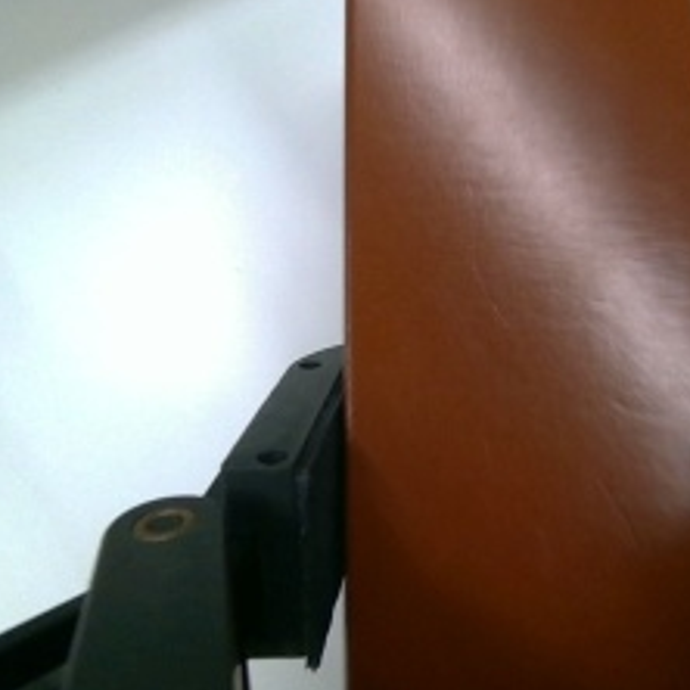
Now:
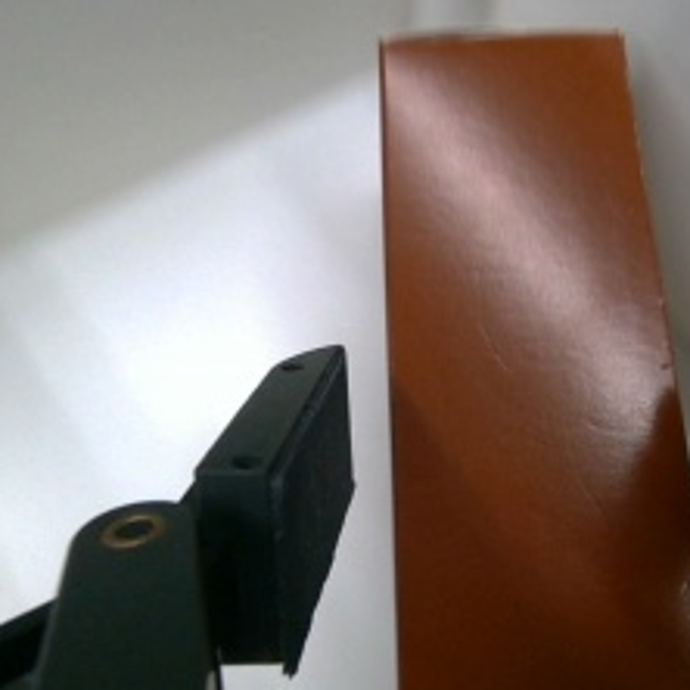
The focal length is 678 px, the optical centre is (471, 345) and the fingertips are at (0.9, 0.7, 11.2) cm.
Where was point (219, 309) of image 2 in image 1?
[152, 228]
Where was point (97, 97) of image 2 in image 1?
out of view
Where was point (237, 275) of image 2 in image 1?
[175, 185]
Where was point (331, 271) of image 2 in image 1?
[288, 182]
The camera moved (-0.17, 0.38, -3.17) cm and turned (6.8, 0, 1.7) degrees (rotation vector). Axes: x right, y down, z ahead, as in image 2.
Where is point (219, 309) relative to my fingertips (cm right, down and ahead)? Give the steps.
In image 1: (152, 228)
Lens distortion: small
With the camera's turn undone = (152, 228) rotated by (-6.8, 0, -1.7) degrees = (154, 319)
Disparity in x = 154 − 219 = -65 px
Pixels from centre = 154 − 471 = -317 px
Depth = (focal length × move right − pixels from centre × move ahead) ÷ disparity = (678 × (-0.17) − (-317) × (-3.17)) ÷ (-65) = (-115.26 − 1004.89) ÷ (-65) = -1120.15 ÷ (-65) = 17.2 cm
Right of the camera = (x − centre x) × depth ÷ focal length = (219 − 471) × 17.2 ÷ 678 = -6.4 cm
Down from the camera = (y − centre y) × depth ÷ focal length = (309 − 345) × 17.2 ÷ 678 = -0.9 cm
From the fingertips = (right, down, depth) − fingertips = (-6.4, -0.9, 17.2) − (0.9, 0.7, 11.2) = (-7.3, -1.6, 6.0) cm
Between the fingers? no
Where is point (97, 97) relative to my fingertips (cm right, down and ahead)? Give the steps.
In image 1: out of view, so can't triangulate
Depth by eye ≈ 15.0 cm
Right of the camera = (x − centre x) × depth ÷ focal length = (97 − 471) × 15.0 ÷ 678 = -8.3 cm
Down from the camera = (y − centre y) × depth ÷ focal length = (97 − 345) × 15.0 ÷ 678 = -5.5 cm
From the fingertips = (right, down, depth) − fingertips = (-8.3, -5.5, 15.0) − (0.9, 0.7, 11.2) = (-9.2, -6.2, 3.8) cm
Between the fingers? no
